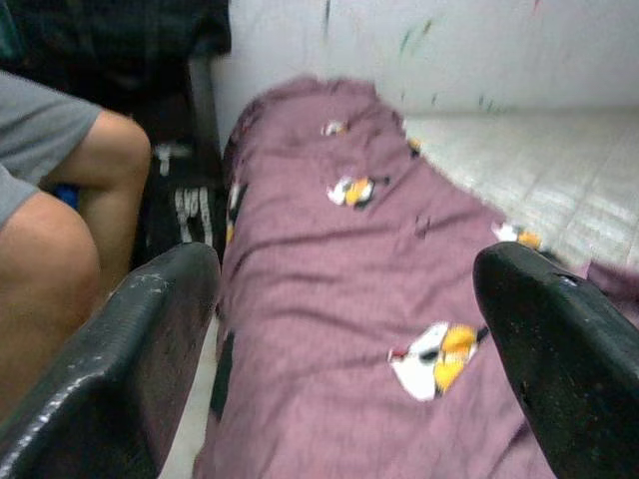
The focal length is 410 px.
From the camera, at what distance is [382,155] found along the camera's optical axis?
0.947 metres

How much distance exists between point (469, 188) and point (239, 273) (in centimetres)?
52.6

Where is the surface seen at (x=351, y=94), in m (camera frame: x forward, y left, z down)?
(1.334, -0.097, -0.472)

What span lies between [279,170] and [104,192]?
357 mm

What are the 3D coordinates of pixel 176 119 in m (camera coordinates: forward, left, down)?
(1.050, 0.377, -0.307)

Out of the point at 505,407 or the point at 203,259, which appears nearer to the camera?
the point at 203,259

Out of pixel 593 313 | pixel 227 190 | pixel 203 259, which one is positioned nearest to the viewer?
pixel 593 313

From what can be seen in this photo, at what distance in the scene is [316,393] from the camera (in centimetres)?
36.0

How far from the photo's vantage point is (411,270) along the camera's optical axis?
53.7 centimetres

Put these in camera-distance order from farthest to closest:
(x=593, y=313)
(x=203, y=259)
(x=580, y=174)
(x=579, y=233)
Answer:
(x=580, y=174)
(x=579, y=233)
(x=203, y=259)
(x=593, y=313)

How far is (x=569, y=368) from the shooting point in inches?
2.56

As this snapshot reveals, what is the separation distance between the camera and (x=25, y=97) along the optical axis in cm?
61.2

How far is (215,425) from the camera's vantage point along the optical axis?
0.500 m

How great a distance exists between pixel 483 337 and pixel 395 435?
15.1cm

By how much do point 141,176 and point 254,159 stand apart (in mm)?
331

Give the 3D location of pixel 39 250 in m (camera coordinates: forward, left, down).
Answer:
(0.439, 0.306, 0.014)

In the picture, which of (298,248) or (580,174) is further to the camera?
(580,174)

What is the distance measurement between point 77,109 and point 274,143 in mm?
476

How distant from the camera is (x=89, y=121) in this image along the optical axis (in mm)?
656

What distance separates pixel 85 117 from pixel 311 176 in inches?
16.67

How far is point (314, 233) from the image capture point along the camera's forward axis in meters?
0.637

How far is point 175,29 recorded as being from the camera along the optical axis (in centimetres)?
91.6

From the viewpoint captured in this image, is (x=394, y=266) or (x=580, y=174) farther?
(x=580, y=174)
